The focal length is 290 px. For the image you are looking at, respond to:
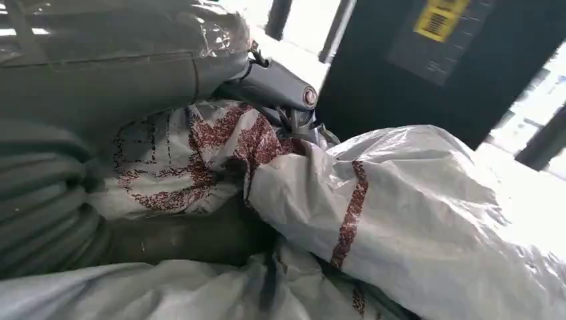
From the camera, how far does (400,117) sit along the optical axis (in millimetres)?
259

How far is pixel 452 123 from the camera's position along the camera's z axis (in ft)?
0.772

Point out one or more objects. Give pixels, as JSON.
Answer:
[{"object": "parcel", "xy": [400, 201]}]

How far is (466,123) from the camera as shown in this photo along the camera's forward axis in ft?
0.756
